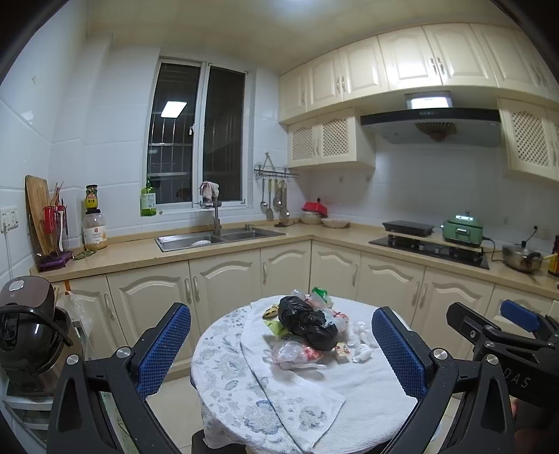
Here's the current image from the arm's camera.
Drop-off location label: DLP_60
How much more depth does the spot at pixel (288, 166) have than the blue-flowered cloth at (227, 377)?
1.686 m

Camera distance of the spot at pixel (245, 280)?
1.381 m

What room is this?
It is a kitchen with cream cabinets and white tiled walls.

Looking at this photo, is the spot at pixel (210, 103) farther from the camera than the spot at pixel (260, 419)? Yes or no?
yes

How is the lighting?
Bright and indoor

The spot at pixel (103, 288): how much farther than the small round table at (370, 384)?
0.473 m

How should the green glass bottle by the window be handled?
Grip it gently around the body and keep it upright, since glass can break.

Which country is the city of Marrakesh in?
Marrakesh is in Morocco.

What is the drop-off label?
The drop-off label is DLP_60.

